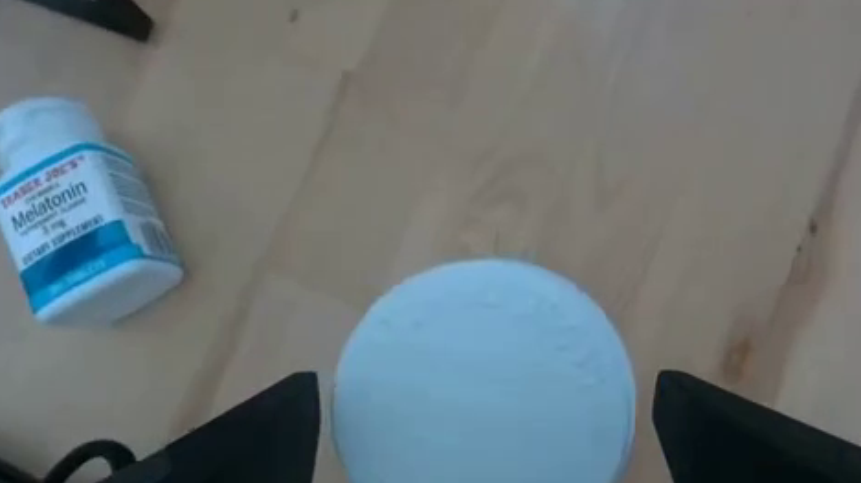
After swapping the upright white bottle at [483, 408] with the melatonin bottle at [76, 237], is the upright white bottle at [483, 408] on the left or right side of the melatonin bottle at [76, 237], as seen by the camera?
Left.
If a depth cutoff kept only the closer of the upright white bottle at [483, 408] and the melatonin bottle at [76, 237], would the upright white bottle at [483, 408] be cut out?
No.
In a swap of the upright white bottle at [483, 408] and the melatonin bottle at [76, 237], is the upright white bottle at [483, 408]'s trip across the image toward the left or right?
Left.
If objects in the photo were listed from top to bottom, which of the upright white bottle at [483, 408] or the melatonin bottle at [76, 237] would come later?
The upright white bottle.
